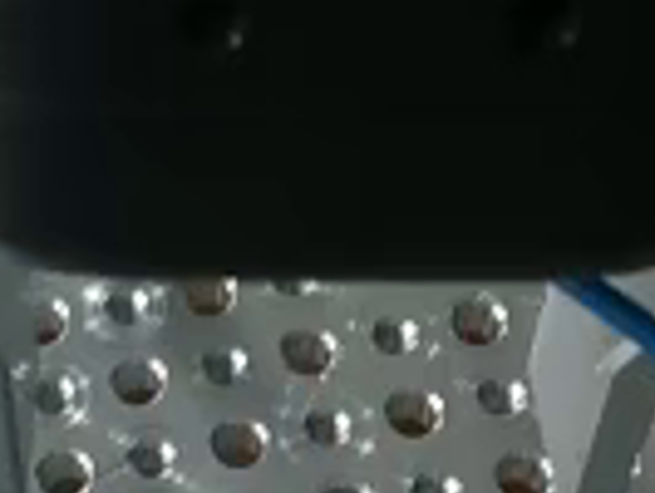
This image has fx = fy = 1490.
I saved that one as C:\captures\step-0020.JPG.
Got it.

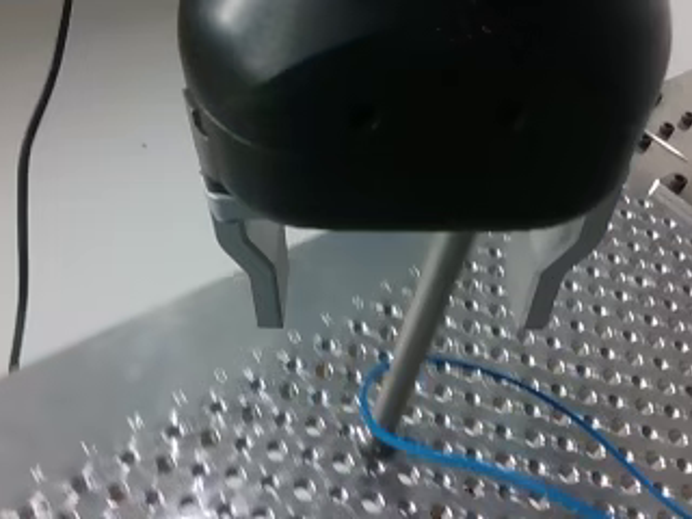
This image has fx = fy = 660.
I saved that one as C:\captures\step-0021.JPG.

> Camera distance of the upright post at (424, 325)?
0.220 meters
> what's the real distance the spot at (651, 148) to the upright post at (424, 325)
0.330 meters
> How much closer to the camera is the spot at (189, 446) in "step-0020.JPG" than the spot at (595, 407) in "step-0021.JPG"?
0.078 meters
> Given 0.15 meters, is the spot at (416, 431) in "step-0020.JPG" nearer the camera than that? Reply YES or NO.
NO
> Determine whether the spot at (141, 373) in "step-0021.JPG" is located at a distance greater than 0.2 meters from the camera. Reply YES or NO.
YES
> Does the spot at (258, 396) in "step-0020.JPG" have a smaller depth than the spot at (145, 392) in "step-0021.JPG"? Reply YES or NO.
YES
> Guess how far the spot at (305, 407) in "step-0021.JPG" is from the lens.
0.290 meters
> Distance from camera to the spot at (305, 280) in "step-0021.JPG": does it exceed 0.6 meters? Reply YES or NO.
NO
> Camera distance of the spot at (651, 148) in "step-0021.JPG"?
0.469 meters
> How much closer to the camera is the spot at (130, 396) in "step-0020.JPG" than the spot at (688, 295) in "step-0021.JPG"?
0.126 meters
